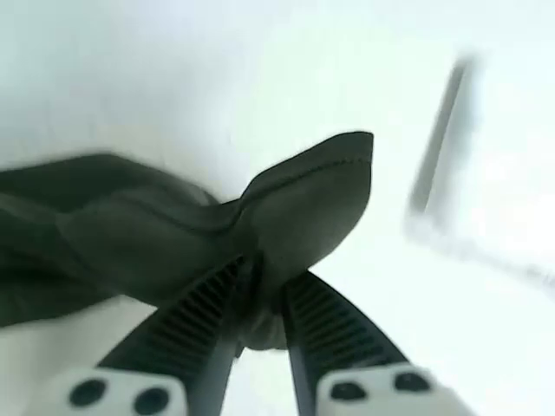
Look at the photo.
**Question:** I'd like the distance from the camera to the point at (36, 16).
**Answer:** 11.1 in, roughly.

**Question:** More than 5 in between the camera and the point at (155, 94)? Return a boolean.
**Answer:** true

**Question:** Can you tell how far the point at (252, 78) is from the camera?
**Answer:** I'd say 11.2 in.

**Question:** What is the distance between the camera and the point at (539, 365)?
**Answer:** 11.2 in.

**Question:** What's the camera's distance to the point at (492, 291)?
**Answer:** Close to 11.2 in.

